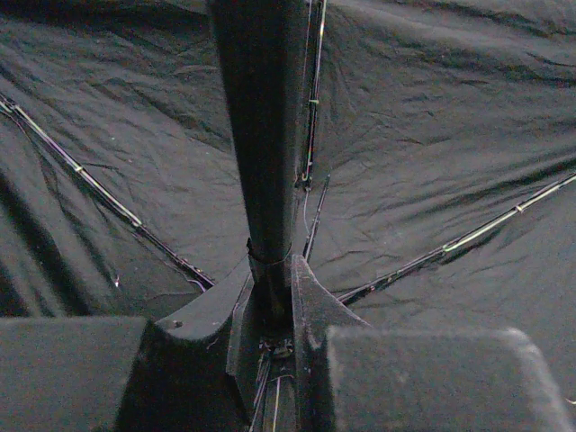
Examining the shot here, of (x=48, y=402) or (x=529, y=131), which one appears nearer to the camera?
(x=48, y=402)

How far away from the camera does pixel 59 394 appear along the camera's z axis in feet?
0.098

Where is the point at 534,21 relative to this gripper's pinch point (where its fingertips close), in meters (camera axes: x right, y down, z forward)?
(0.232, -0.204, 0.175)

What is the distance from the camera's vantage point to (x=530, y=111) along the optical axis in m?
0.333

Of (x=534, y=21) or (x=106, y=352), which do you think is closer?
(x=106, y=352)

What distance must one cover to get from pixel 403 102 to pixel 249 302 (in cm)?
31.1

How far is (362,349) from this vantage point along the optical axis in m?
0.033

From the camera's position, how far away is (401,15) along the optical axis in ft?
1.081

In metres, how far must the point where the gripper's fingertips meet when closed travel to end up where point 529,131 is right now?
0.316

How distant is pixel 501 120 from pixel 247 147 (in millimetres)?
360

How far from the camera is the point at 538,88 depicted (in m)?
0.333

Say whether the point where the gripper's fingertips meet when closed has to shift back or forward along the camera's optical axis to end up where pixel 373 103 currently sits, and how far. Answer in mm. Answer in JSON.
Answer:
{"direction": "forward", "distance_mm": 190}

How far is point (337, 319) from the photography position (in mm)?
80

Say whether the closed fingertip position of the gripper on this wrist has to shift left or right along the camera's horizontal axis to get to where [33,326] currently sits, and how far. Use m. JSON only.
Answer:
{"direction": "left", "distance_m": 0.019}

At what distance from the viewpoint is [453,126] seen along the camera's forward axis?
340 mm

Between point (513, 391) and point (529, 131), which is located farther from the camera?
point (529, 131)

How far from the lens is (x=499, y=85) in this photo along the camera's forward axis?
337 millimetres

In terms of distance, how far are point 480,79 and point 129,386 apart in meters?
0.395

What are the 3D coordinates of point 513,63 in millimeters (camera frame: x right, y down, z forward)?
(212, -149, 331)

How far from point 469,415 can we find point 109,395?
31 millimetres

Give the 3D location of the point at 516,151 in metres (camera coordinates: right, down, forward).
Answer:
(0.215, -0.065, 0.332)

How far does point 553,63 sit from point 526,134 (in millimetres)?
69

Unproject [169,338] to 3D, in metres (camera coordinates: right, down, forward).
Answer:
(-0.011, 0.011, 0.033)

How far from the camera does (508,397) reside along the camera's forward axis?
31mm

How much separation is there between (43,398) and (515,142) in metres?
0.394
